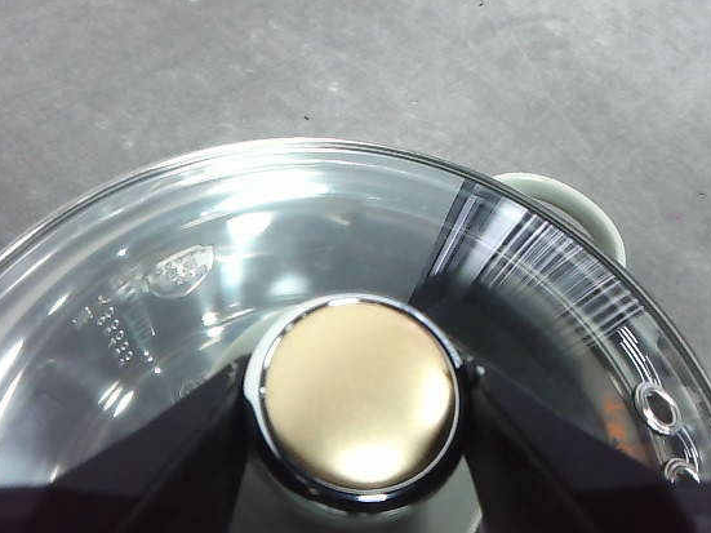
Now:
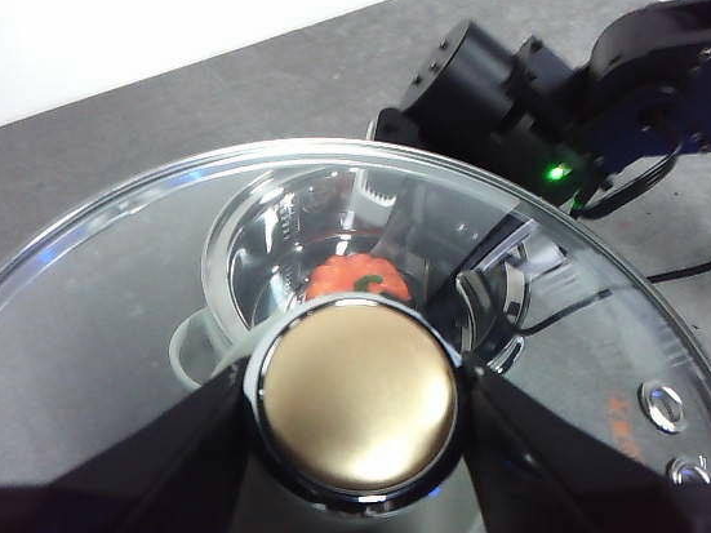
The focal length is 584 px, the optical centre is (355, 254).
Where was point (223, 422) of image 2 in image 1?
on the gripper
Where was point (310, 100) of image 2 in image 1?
[154, 41]
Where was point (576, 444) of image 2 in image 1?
on the gripper
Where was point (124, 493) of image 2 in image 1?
on the gripper
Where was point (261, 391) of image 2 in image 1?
moved
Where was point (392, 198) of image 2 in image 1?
out of view
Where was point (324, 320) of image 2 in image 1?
moved
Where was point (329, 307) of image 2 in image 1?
moved
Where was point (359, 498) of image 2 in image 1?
moved
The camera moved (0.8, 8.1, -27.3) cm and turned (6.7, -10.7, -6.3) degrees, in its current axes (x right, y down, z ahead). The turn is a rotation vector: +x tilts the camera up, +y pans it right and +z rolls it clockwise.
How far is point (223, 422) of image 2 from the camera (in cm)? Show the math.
Match in image 1: it moves with the camera, so can't triangulate
Estimated depth ≈ 10.2 cm
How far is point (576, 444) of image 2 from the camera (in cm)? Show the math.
Match in image 1: it moves with the camera, so can't triangulate
Estimated depth ≈ 8.9 cm
